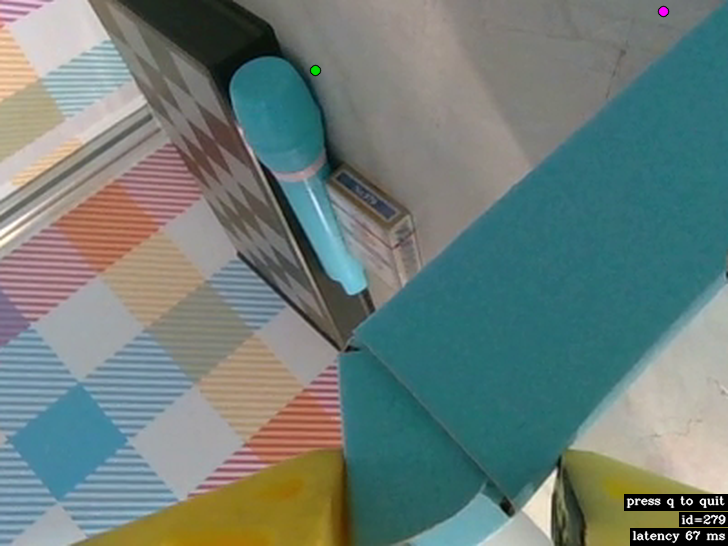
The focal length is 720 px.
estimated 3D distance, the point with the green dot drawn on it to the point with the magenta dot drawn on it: 23.5 centimeters
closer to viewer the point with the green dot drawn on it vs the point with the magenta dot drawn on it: the point with the magenta dot drawn on it
